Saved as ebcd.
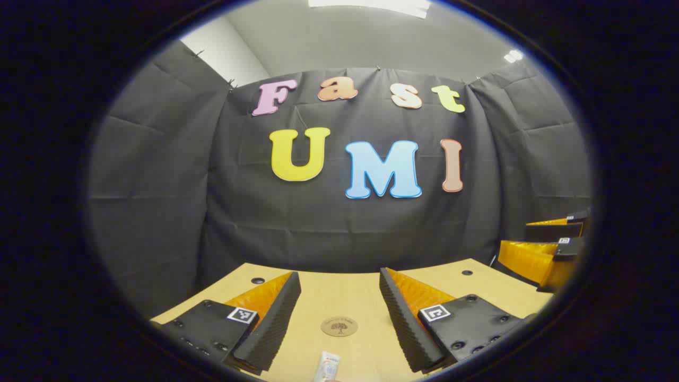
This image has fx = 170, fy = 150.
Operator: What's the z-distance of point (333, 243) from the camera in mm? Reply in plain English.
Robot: The camera sees point (333, 243) at a depth of 896 millimetres.
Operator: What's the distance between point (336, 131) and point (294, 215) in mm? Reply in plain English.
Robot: The distance separating point (336, 131) and point (294, 215) is roughly 603 millimetres.
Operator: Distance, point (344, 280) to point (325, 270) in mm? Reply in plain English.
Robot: From point (344, 280) to point (325, 270) it is 274 millimetres.
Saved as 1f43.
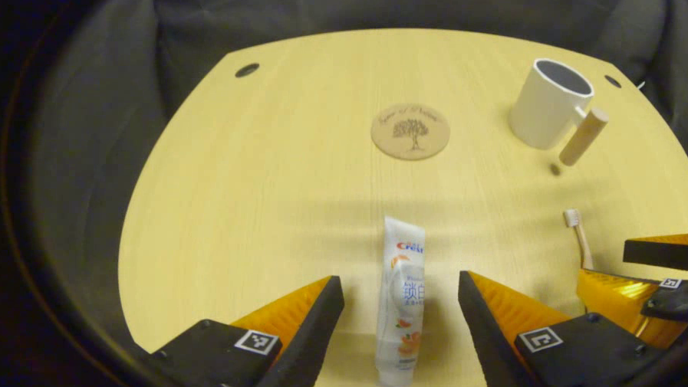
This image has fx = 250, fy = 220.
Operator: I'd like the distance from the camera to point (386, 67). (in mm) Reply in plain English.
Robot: Measured from the camera, point (386, 67) is 350 millimetres away.
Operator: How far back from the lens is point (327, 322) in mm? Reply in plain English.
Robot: From the lens, point (327, 322) is about 119 millimetres away.
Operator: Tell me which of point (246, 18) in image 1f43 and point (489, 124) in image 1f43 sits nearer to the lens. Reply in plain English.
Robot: Point (246, 18) in image 1f43 and point (489, 124) in image 1f43 differ in depth, and the closer of them is point (489, 124) in image 1f43.
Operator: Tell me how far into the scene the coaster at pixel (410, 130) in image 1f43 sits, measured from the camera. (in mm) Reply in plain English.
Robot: The depth at the coaster at pixel (410, 130) in image 1f43 is 266 millimetres.
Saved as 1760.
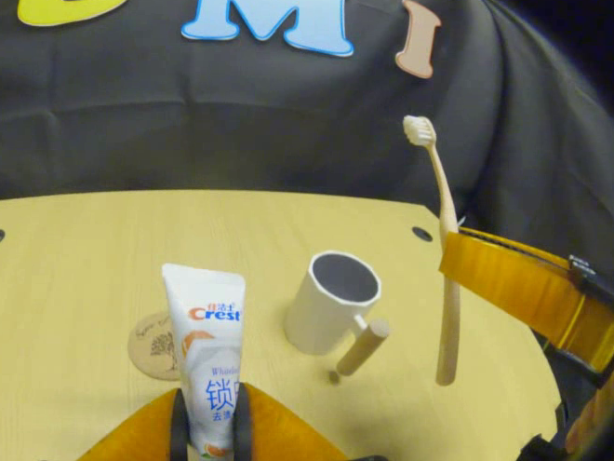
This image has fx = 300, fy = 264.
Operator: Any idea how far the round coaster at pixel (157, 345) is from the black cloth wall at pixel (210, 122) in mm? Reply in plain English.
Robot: Measured in 3D, the distance from the round coaster at pixel (157, 345) to the black cloth wall at pixel (210, 122) is 612 millimetres.
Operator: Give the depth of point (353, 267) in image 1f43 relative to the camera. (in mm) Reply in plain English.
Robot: Looking through the camera, point (353, 267) in image 1f43 is about 205 millimetres away.
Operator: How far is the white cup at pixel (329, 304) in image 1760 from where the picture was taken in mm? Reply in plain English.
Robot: From where the picture was taken, the white cup at pixel (329, 304) in image 1760 is about 280 millimetres away.
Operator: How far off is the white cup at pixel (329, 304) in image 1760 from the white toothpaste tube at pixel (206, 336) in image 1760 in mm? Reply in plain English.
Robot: A straight line from the white toothpaste tube at pixel (206, 336) in image 1760 to the white cup at pixel (329, 304) in image 1760 would be 193 millimetres long.
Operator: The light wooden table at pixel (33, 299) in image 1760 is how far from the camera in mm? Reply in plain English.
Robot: The depth at the light wooden table at pixel (33, 299) in image 1760 is 246 millimetres.
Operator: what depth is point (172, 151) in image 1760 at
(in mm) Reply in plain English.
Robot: The distance from the camera to point (172, 151) in image 1760 is 672 millimetres.
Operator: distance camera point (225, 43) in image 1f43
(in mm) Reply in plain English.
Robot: Point (225, 43) in image 1f43 is at a depth of 659 millimetres.
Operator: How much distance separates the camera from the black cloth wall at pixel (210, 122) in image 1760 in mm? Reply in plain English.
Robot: In camera coordinates, the black cloth wall at pixel (210, 122) in image 1760 has a depth of 671 millimetres.
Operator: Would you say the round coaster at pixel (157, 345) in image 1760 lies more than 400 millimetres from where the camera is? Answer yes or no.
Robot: no
